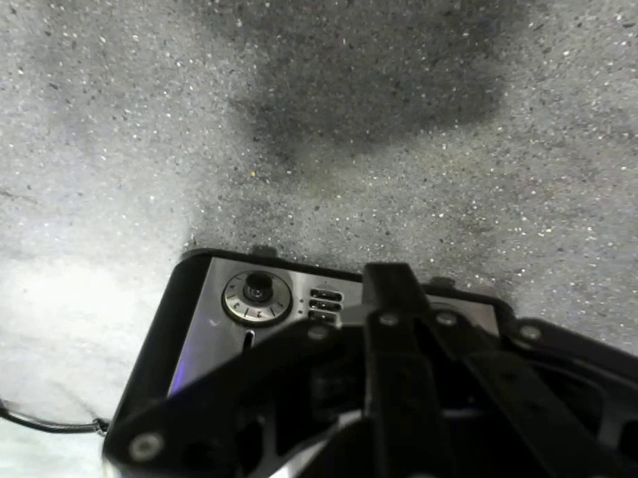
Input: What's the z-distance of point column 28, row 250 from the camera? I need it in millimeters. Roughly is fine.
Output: Around 428 millimeters.
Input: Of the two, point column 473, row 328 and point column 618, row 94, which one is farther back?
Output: Point column 618, row 94.
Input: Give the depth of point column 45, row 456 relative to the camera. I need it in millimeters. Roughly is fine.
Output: Around 747 millimeters.
